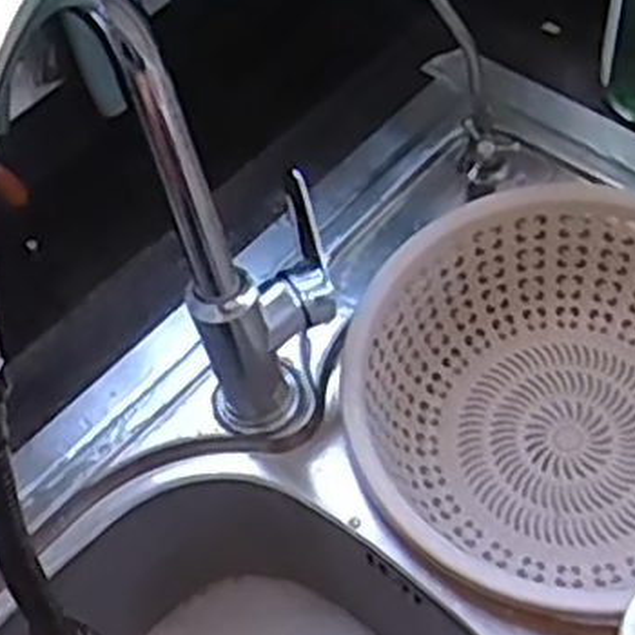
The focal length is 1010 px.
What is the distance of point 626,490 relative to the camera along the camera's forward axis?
71.6 centimetres

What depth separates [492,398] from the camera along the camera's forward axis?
2.522 feet

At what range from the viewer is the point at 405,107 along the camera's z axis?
2.843 ft

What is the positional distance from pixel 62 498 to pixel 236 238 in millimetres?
233

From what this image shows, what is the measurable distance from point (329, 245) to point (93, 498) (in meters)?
0.244

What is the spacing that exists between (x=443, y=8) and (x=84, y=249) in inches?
13.54

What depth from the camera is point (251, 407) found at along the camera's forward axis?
0.667m

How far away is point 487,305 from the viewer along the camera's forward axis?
2.602 ft

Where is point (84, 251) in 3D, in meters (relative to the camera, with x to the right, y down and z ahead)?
(-0.185, -0.053, 0.823)

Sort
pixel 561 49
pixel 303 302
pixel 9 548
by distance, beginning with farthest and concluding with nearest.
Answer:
pixel 561 49 → pixel 303 302 → pixel 9 548

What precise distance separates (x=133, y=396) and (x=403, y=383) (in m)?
0.196

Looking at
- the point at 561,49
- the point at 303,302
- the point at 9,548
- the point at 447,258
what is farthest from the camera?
the point at 561,49

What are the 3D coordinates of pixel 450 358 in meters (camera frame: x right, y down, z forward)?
(0.104, 0.032, 0.781)

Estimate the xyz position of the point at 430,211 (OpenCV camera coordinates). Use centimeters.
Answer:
(9.1, -8.5, 80.2)

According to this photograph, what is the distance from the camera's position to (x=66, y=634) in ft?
1.329

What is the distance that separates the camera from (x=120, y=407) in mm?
693

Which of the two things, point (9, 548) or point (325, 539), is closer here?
point (9, 548)

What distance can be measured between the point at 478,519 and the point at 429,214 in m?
0.242

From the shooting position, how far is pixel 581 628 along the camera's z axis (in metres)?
0.583

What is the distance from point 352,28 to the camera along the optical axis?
100.0cm

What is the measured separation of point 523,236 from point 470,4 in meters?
0.257

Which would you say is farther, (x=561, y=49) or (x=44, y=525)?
(x=561, y=49)

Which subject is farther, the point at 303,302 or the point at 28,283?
the point at 28,283
